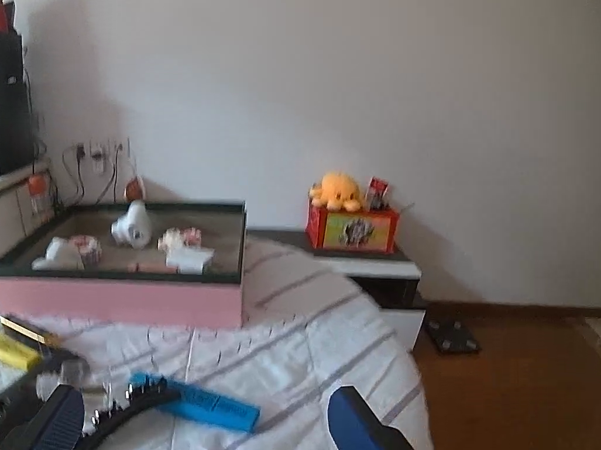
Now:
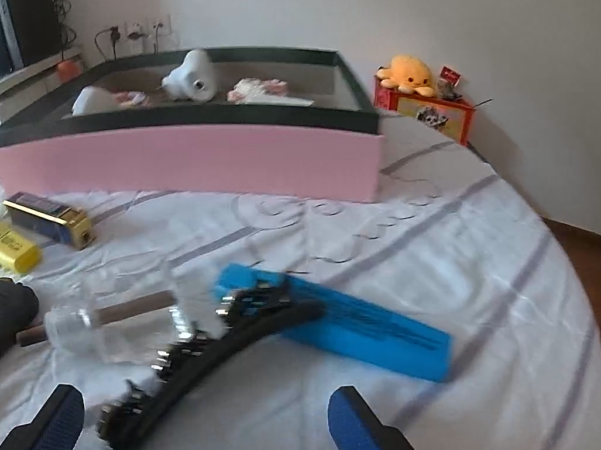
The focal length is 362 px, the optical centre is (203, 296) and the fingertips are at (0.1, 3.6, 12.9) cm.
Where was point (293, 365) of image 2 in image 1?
[166, 424]
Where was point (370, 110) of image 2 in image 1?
[238, 271]
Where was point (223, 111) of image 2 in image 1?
[141, 274]
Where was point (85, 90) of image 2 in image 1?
[55, 240]
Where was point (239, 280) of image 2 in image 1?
[138, 380]
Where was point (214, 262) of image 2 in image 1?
[130, 370]
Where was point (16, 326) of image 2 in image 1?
[27, 408]
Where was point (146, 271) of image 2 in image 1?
[92, 373]
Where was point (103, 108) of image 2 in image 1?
[67, 259]
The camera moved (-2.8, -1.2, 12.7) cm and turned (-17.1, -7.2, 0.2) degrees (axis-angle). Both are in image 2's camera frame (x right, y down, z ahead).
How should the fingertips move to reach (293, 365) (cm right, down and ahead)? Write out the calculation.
In image 1: (166, 424)
Lens distortion: small
Without the rotation = (166, 424) rotated by (17.1, 7.2, -0.2) degrees = (213, 311)
Disparity in x = 213 - 293 = -80 px
Pixels from centre = 213 - 203 = 10 px
Depth = (focal length * move right - pixels from centre * move ahead) / disparity = (362 * (-2.8) - 10 * 12.7) / (-80) = (-1013.6 - 127) / (-80) = -1140.6 / (-80) = 14.3 cm
Right of the camera ~ 3.7 cm
Down from the camera ~ 2.8 cm
From the fingertips = (right, down, depth) - fingertips = (3.7, 2.8, 14.3) - (0.1, 3.6, 12.9) = (3.6, -0.8, 1.4) cm
Between the fingers? maybe
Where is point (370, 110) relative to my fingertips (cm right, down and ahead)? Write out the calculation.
In image 1: (238, 271)
Lens distortion: too large to triangulate
Estimated depth ~ 16.5 cm
Right of the camera ~ 9.2 cm
Down from the camera ~ -10.2 cm
From the fingertips = (right, down, depth) - fingertips = (9.2, -10.2, 16.5) - (0.1, 3.6, 12.9) = (9.1, -13.8, 3.6) cm
Between the fingers? no
